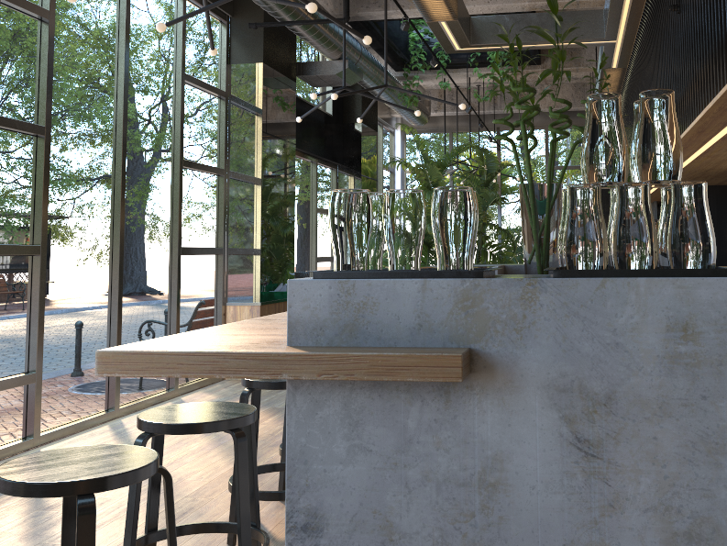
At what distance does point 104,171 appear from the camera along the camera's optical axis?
6.56 m

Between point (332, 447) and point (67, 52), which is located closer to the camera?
point (332, 447)

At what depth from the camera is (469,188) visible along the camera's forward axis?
185cm

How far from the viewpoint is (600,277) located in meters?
1.74

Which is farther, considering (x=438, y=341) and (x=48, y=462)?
(x=48, y=462)

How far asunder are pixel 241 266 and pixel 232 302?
377mm

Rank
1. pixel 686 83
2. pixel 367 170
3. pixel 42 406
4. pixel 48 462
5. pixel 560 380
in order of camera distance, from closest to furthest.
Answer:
pixel 560 380
pixel 48 462
pixel 686 83
pixel 42 406
pixel 367 170

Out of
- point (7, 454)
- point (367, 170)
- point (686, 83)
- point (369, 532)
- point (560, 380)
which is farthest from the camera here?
point (367, 170)

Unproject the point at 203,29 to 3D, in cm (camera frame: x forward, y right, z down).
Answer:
(813, -161, -243)

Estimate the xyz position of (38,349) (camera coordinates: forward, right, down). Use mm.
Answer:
(5809, -2166, 493)

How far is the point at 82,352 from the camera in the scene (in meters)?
6.40

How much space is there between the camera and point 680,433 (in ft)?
5.56

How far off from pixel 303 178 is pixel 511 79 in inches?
294

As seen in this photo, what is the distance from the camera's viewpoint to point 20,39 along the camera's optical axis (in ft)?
18.2

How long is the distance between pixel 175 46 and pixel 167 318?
2505mm

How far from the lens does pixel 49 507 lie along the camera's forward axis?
4.45 meters

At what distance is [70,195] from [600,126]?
202 inches

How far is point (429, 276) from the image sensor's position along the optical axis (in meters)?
1.84

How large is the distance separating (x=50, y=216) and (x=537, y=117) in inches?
456

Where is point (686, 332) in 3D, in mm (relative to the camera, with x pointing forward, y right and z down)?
(1685, 680, 128)

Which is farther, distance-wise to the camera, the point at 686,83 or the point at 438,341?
the point at 686,83

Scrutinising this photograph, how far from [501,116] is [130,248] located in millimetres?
10475

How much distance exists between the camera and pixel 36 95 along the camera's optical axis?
574 cm
